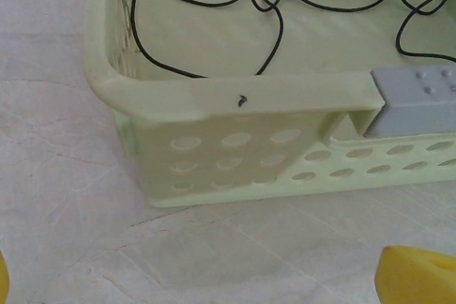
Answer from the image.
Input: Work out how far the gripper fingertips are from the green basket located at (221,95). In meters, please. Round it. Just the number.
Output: 0.05
